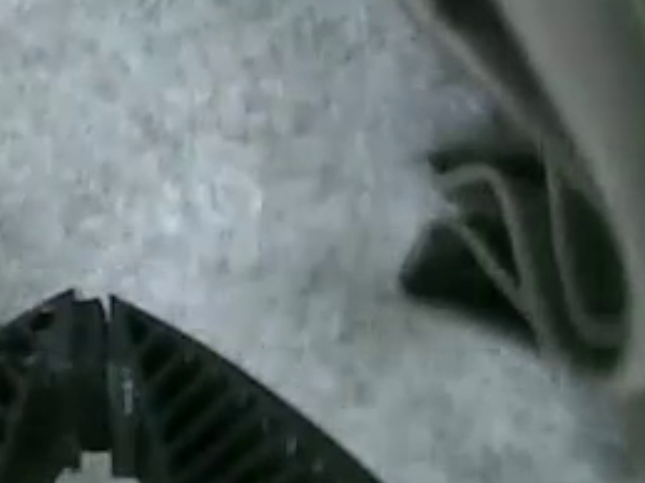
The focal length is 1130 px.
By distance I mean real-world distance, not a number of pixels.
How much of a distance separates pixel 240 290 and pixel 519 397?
1.77 inches

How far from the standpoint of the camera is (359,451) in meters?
0.186

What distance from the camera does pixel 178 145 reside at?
15.7 centimetres

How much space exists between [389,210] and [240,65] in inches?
1.18

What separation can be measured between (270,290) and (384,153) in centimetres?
2.8

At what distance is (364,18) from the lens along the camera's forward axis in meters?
0.147

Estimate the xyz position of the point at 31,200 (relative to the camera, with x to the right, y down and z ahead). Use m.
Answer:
(-0.043, -0.006, 0.163)

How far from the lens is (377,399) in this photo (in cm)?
18.0

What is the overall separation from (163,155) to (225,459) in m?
0.064

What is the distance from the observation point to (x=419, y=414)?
7.14 inches

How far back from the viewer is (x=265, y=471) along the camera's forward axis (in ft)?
0.340

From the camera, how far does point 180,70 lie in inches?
5.96

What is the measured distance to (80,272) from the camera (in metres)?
0.170

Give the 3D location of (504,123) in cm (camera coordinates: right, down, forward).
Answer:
(2.3, -1.6, 15.4)

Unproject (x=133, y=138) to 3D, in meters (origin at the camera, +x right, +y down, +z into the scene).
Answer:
(-0.026, -0.015, 0.157)

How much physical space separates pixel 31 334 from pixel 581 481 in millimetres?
101

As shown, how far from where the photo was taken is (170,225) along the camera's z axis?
6.48 inches
